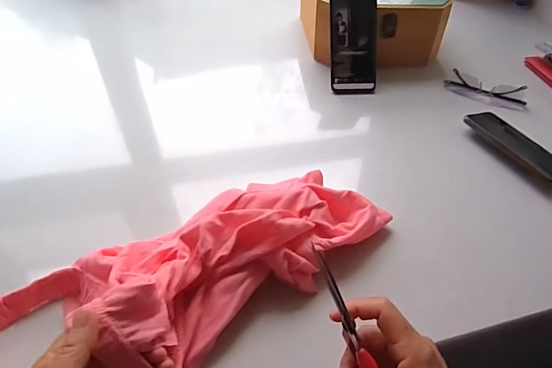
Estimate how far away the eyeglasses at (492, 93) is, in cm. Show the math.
Endpoints: (443, 82), (527, 103)
True span ≈ 15.0 cm
Span in the image = √((527 − 443)² + (103 − 82)²) = 87 px
Focal length ≈ 400 px
Distance from the camera = focal length × true span ÷ span in the image = 400 × 15.0 ÷ 87 = 69.0 cm
